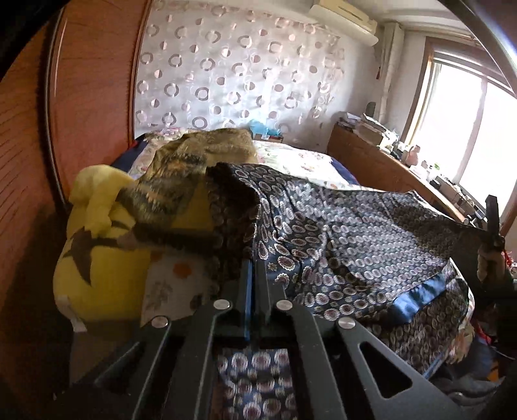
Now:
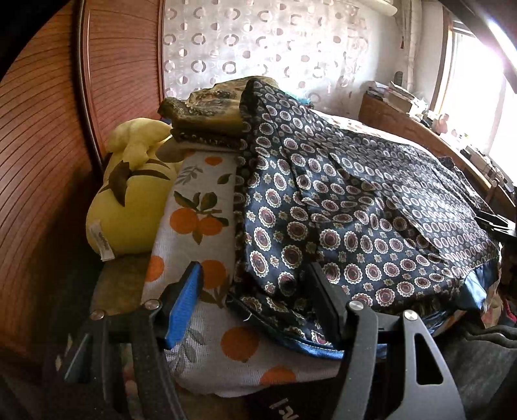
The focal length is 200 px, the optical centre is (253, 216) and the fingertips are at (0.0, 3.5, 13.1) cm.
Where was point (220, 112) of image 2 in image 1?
[188, 194]
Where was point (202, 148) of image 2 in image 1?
[169, 250]
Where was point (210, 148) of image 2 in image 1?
[177, 252]
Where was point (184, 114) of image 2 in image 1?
[146, 213]
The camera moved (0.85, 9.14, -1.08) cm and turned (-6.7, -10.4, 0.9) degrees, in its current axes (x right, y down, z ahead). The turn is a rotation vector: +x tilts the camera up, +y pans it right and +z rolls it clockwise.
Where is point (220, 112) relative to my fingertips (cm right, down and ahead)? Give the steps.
Same point in image 1: (188, 194)
Lens distortion: too large to triangulate
Depth by eye ≈ 23.7 cm
Right of the camera ≈ -4.3 cm
Down from the camera ≈ -13.8 cm
Offset = (right, down, depth) - fingertips = (-4.3, -13.8, 23.7) - (0.0, 3.5, 13.1) = (-4.3, -17.3, 10.6) cm
Would the fingertips close on that exact spot? no
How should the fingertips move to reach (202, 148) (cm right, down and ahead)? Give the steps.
Same point in image 1: (169, 250)
Lens distortion: too large to triangulate
Depth by eye ≈ 21.2 cm
Right of the camera ≈ -5.7 cm
Down from the camera ≈ -7.8 cm
Offset = (right, down, depth) - fingertips = (-5.7, -7.8, 21.2) - (0.0, 3.5, 13.1) = (-5.7, -11.3, 8.1) cm
Would the fingertips close on that exact spot? no
